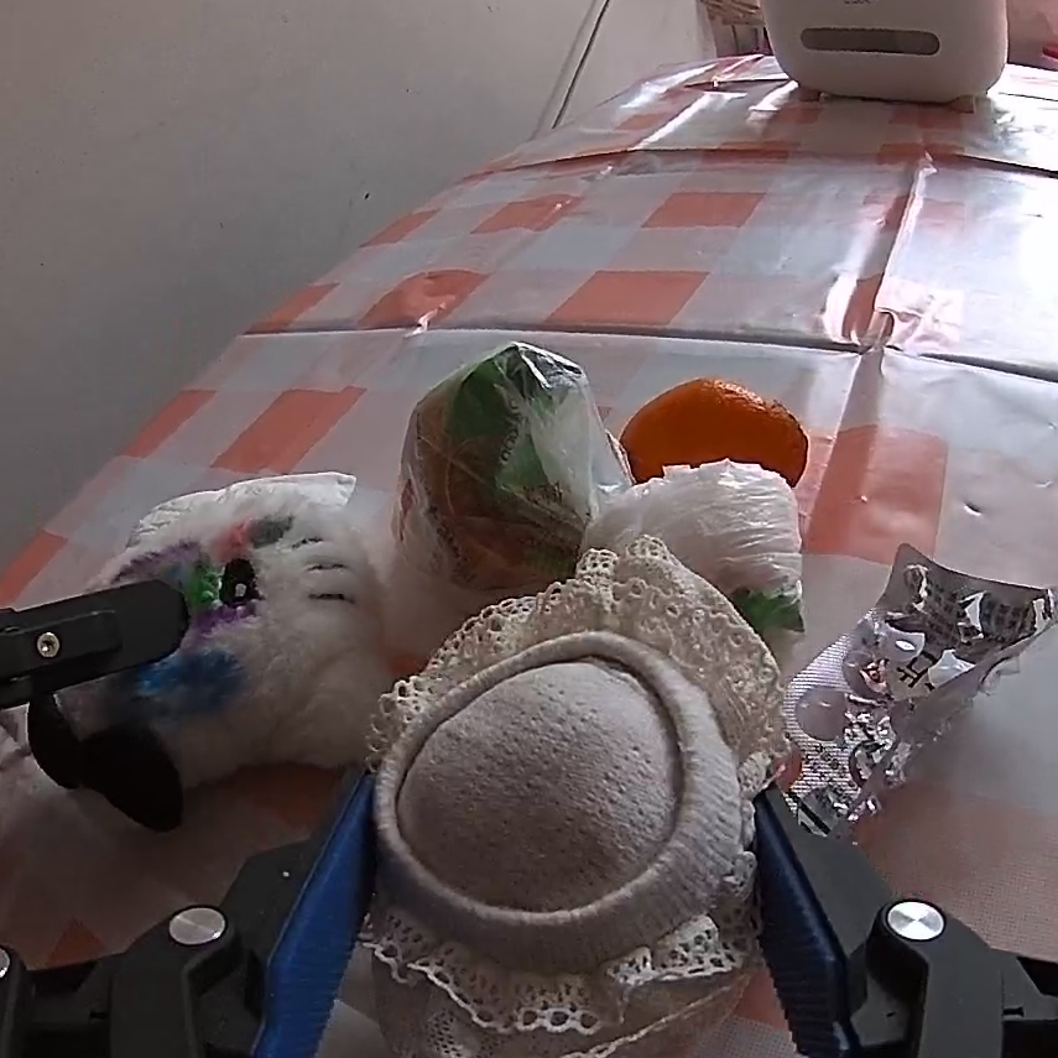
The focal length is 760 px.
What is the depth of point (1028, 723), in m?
0.137
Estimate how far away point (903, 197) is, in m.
0.331
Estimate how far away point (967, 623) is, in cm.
13.9
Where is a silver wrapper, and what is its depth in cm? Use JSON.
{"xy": [915, 657], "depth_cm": 14.0}
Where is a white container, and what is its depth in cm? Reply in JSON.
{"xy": [885, 20], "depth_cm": 41.0}
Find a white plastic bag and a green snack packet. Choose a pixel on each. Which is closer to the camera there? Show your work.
White plastic bag: pixel (718, 511), depth ~ 13.8 cm
Green snack packet: pixel (505, 474), depth ~ 15.9 cm
Compare the depths: 13.8 < 15.9
Closer to the camera: white plastic bag
